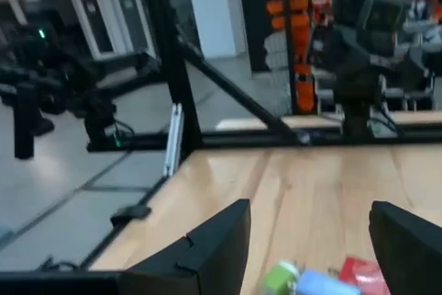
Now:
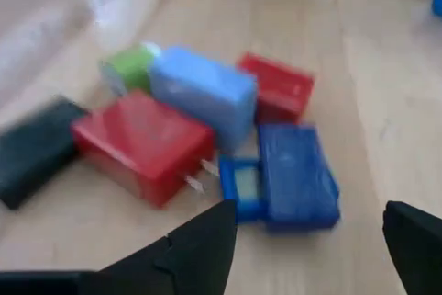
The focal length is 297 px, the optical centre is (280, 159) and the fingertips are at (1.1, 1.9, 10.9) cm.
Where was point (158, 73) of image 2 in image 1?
[300, 294]
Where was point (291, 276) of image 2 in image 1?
out of view
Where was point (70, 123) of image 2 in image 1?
out of view
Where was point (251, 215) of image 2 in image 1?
out of view
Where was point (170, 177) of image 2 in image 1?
out of view
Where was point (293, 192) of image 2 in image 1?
out of view
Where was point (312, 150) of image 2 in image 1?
out of view
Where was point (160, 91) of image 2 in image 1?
out of view
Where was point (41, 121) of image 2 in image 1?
out of view
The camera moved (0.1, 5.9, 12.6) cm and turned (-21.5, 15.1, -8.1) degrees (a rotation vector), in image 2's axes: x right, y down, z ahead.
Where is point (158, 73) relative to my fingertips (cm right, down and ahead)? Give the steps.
In image 1: (300, 294)
Lens distortion: small
With the camera's turn undone = (300, 294) rotated by (21.5, -15.1, 8.1) degrees = (212, 172)
Disparity in y = 172 - 73 = 99 px
Pixels from centre = 172 - 159 = 13 px
Depth = (focal length · move down - pixels from centre · move ahead) / disparity = (297 · 5.9 - 13 · 12.6) / 99 = (1752.3 - 163.8) / 99 = 1588.5 / 99 = 16.0 cm
Right of the camera = (x - centre x) · depth / focal length = (158 - 280) · 16.0 / 297 = -6.6 cm
Down from the camera = (y - centre y) · depth / focal length = (73 - 159) · 16.0 / 297 = -4.6 cm
Offset = (right, down, depth) - fingertips = (-6.6, -4.6, 16.0) - (1.1, 1.9, 10.9) = (-7.7, -6.5, 5.1) cm
Is that point where the fingertips would close? no
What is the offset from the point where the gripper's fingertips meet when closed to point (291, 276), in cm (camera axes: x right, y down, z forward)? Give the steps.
In image 1: out of view, so can't triangulate
Estimated depth ≈ 14.5 cm
Right of the camera = (x - centre x) · depth / focal length = (291 - 280) · 14.5 / 297 = 0.5 cm
Down from the camera = (y - centre y) · depth / focal length = (276 - 159) · 14.5 / 297 = 5.7 cm
Offset = (right, down, depth) - fingertips = (0.5, 5.7, 14.5) - (1.1, 1.9, 10.9) = (-0.6, 3.8, 3.6) cm
Is that point where the fingertips would close? no
